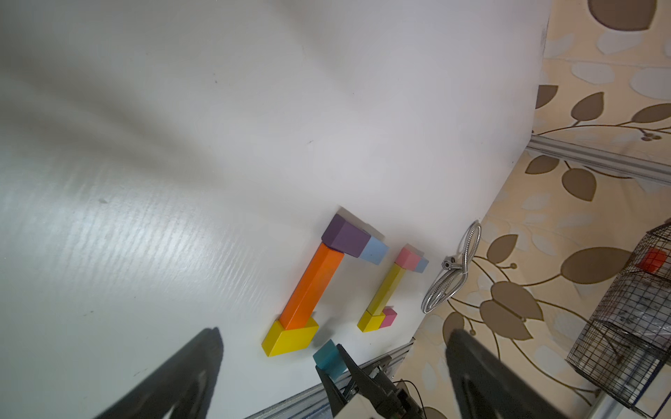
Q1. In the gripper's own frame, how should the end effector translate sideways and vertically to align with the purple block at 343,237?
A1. To line the gripper up with the purple block at 343,237 in its own frame, it should move 0.9 centimetres right and 4.2 centimetres down.

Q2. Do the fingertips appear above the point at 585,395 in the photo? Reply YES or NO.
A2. YES.

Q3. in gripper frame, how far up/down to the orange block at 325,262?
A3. The up/down offset of the orange block at 325,262 from the tool axis, in the gripper's frame, is 6.3 centimetres down.

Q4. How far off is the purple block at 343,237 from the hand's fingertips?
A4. Measured at the fingertips, my distance to the purple block at 343,237 is 14.2 centimetres.

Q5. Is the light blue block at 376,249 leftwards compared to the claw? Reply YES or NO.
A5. NO

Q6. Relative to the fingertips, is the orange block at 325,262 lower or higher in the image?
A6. The orange block at 325,262 is higher in the image.

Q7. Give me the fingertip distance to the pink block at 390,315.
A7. Measured from the fingertips, the pink block at 390,315 is 39.4 centimetres away.

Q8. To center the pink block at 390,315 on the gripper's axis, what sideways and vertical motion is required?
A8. The alignment correction needed for the pink block at 390,315 in the gripper's own frame is 10.5 centimetres right and 28.4 centimetres down.

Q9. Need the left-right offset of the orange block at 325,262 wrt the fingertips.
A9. The arm's lateral step to align the jaws with the orange block at 325,262 is 1.0 centimetres left.

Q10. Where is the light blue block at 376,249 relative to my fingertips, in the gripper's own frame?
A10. The TCP reaches the light blue block at 376,249 after a tool-frame translation of 5.1 centimetres right, 8.6 centimetres down and 17.7 centimetres forward.

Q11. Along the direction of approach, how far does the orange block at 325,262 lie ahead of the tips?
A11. Ignoring sideways offset, the orange block at 325,262 is ahead of the fingertips along the gripper's pointing direction by 12.4 centimetres.

